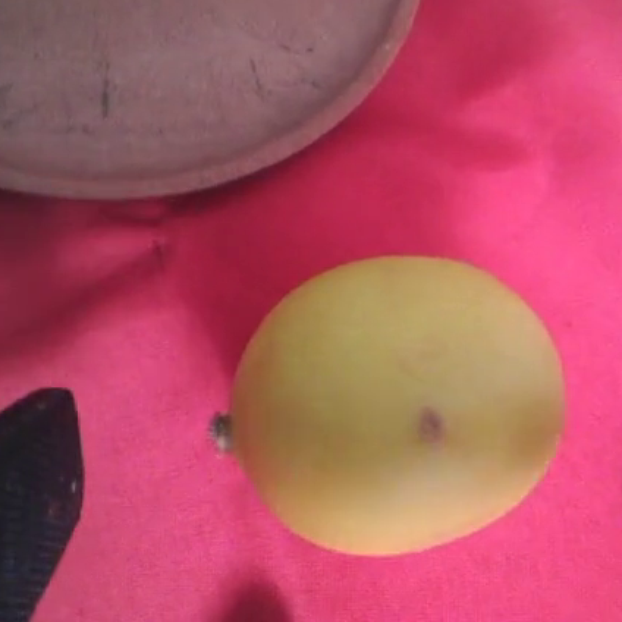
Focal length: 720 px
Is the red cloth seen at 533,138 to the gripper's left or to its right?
right

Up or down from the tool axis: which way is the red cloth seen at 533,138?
up

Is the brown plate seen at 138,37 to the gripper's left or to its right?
left

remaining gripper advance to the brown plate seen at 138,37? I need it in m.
0.078 meters

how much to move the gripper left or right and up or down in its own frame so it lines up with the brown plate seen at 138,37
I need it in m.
left 0.050 meters; up 0.057 meters

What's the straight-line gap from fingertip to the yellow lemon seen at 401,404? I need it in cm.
1.2 centimeters

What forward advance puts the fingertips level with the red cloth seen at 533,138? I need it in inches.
3.1 inches

